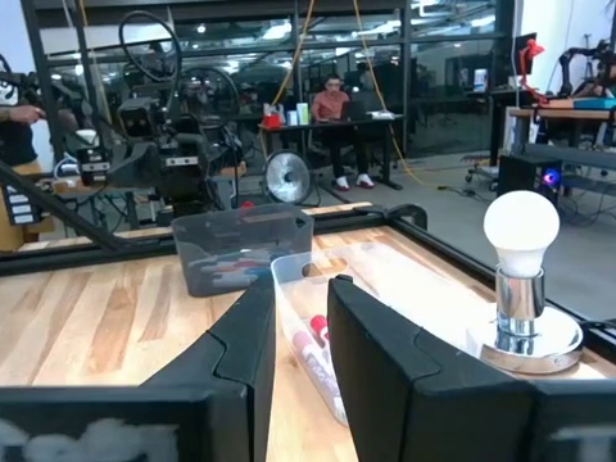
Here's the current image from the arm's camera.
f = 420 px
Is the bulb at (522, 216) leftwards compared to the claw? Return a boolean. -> false
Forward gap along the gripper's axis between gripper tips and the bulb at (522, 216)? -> about 24 centimeters
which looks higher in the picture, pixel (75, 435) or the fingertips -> the fingertips
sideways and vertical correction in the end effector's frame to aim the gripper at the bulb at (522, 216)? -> 21 centimeters right and 6 centimeters down
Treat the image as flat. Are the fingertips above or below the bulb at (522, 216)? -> below
